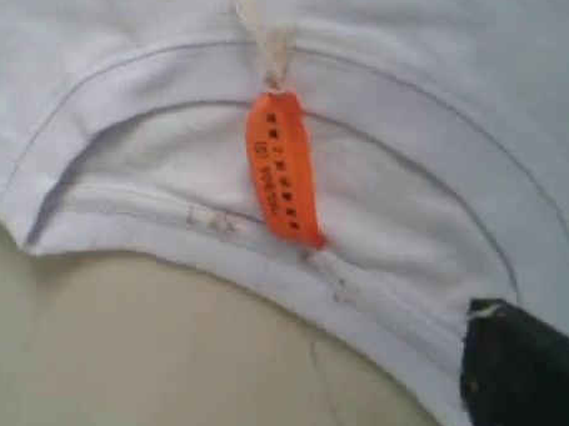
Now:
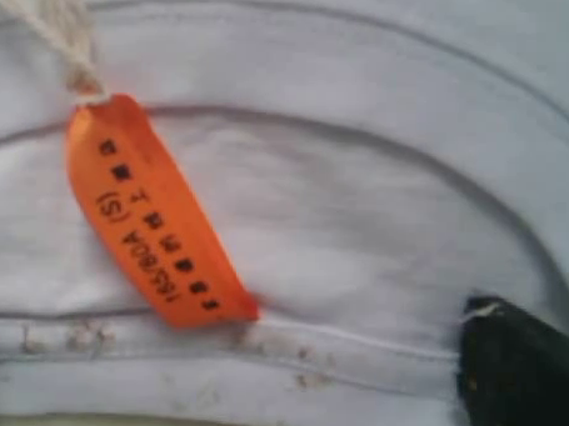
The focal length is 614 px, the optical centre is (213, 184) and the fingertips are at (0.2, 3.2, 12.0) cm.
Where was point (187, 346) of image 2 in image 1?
[276, 251]
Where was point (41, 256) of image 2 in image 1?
[218, 169]
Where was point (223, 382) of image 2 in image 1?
[290, 281]
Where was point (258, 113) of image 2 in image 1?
[367, 135]
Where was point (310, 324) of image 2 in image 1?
[351, 268]
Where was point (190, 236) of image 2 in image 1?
[297, 183]
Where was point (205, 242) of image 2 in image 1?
[304, 190]
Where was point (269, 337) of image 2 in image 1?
[324, 263]
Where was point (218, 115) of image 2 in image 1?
[343, 129]
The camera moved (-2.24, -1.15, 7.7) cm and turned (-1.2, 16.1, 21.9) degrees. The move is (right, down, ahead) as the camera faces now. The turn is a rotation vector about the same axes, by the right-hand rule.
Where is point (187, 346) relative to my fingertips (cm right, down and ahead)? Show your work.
Same point in image 1: (276, 251)
Lens distortion: small
Corrected for the turn = (276, 251) rotated by (1.2, -16.1, -21.9) degrees = (125, 243)
Shift in y = 243 − 346 = -103 px
Pixels from centre = 243 − 184 = 59 px
Depth = (focal length × move down − pixels from centre × move ahead) ÷ shift = (614 × (-1.15) − 59 × 7.7) ÷ (-103) = (-706.1 − 454.3) ÷ (-103) = -1160.4 ÷ (-103) = 11.3 cm
Right of the camera = (x − centre x) × depth ÷ focal length = (187 − 213) × 11.3 ÷ 614 = -0.5 cm
Down from the camera = (y − centre y) × depth ÷ focal length = (346 − 184) × 11.3 ÷ 614 = 3.0 cm
From the fingertips = (right, down, depth) − fingertips = (-0.5, 3.0, 11.3) − (0.2, 3.2, 12.0) = (-0.7, -0.2, -0.7) cm
Would closing now pinch that exact spot? yes
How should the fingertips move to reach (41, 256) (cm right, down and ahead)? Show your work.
Same point in image 1: (218, 169)
Lens distortion: small
Corrected for the turn = (218, 169) rotated by (1.2, -16.1, -21.9) degrees = (37, 188)
Shift in y = 188 − 256 = -68 px
Pixels from centre = 188 − 184 = 4 px
Depth = (focal length × move down − pixels from centre × move ahead) ÷ shift = (614 × (-1.15) − 4 × 7.7) ÷ (-68) = (-706.1 − 30.8) ÷ (-68) = -736.9 ÷ (-68) = 10.8 cm
Right of the camera = (x − centre x) × depth ÷ focal length = (41 − 213) × 10.8 ÷ 614 = -3.0 cm
Down from the camera = (y − centre y) × depth ÷ focal length = (256 − 184) × 10.8 ÷ 614 = 1.3 cm
From the fingertips = (right, down, depth) − fingertips = (-3.0, 1.3, 10.8) − (0.2, 3.2, 12.0) = (-3.2, -1.9, -1.2) cm
Would closing now pinch that exact spot? no
